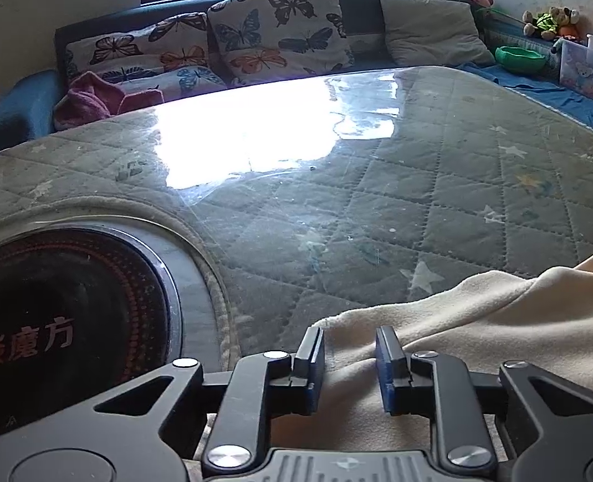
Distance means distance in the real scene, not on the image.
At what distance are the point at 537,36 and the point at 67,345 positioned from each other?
7.808ft

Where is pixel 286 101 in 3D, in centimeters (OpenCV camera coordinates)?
(-1.4, -15.8, 45.3)

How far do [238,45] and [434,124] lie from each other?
1416 millimetres

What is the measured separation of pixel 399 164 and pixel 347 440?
250 millimetres

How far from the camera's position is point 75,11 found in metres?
1.375

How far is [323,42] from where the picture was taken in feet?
5.533

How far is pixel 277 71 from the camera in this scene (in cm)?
162.9

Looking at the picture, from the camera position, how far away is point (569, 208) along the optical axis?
0.277 meters

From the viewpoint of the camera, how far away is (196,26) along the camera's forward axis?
1493 mm

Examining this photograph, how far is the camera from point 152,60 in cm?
144.0

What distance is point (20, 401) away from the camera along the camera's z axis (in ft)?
0.540

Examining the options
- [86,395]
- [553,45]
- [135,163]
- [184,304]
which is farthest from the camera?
[553,45]

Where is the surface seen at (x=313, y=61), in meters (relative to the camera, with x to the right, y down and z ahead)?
(0.061, -0.781, 1.683)

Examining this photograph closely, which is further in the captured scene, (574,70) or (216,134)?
(574,70)

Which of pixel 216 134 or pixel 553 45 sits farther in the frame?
pixel 553 45

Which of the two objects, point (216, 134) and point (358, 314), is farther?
point (216, 134)

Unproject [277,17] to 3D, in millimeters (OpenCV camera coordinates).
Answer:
(-103, -950, 1579)

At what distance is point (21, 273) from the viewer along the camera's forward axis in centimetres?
23.8

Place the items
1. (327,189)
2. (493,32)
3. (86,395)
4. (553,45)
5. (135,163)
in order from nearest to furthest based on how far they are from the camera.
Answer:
(86,395) → (327,189) → (135,163) → (553,45) → (493,32)

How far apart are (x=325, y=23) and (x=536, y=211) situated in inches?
66.34

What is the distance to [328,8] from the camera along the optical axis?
5.398 ft

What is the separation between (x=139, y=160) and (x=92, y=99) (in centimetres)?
103.7

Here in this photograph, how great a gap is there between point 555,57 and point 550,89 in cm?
26.3
